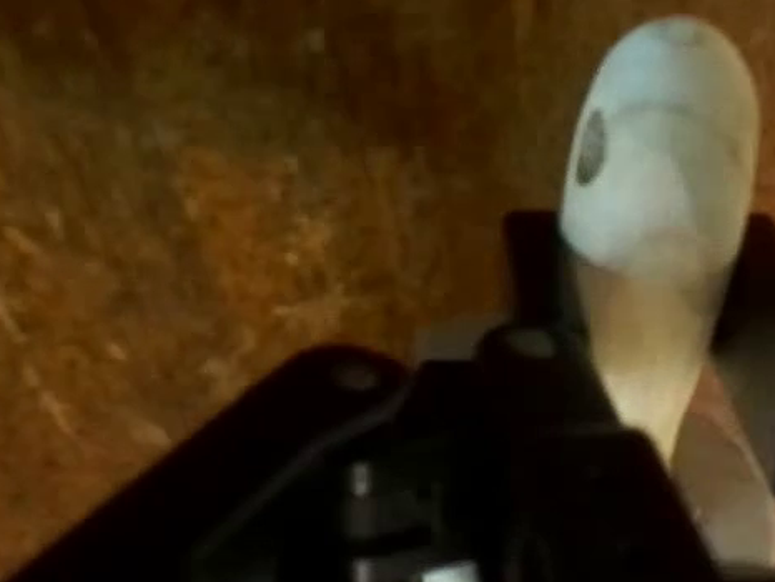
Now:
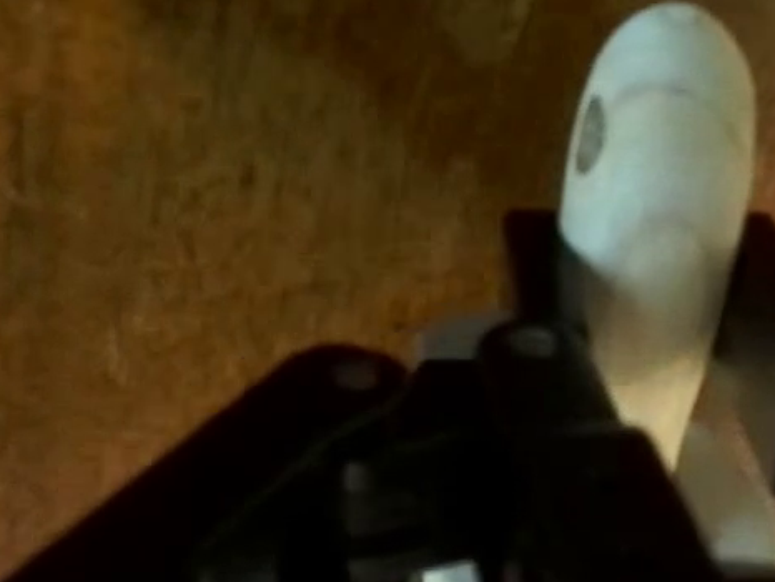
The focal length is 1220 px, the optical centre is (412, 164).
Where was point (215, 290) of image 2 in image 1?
hidden
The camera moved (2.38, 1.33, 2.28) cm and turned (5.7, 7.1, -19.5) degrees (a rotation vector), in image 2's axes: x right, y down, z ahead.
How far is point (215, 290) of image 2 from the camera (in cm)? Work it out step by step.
In image 1: hidden, so can't triangulate
Depth ≈ 17.4 cm
